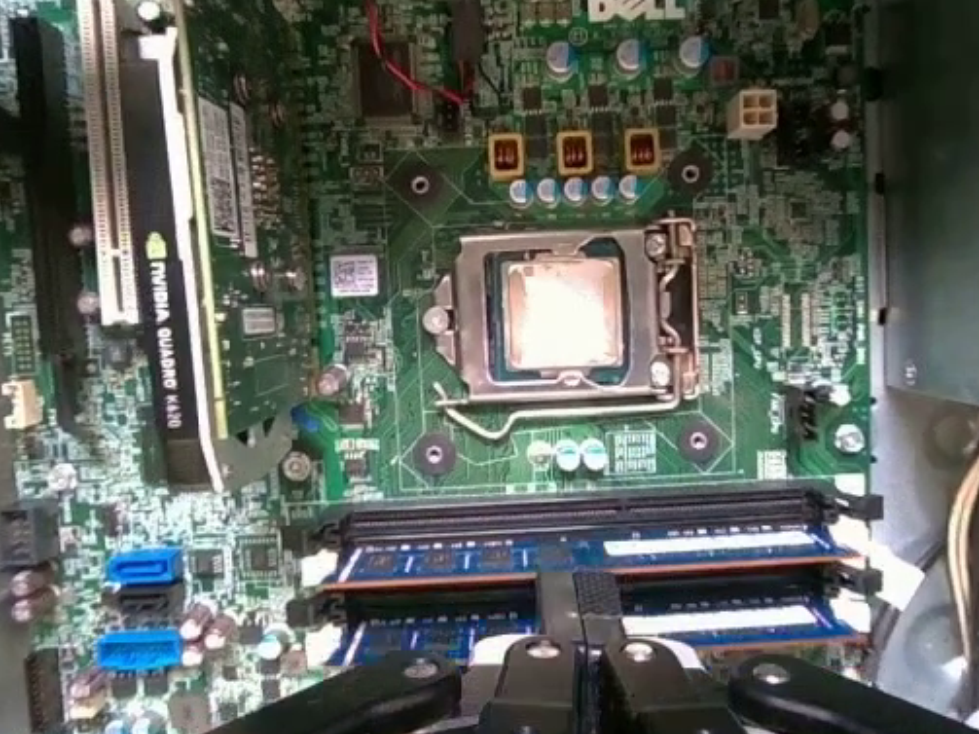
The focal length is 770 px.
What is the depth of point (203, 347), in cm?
14.4
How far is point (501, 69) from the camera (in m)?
0.21
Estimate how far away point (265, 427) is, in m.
0.18
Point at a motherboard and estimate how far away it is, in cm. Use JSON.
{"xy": [438, 197], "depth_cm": 21.3}
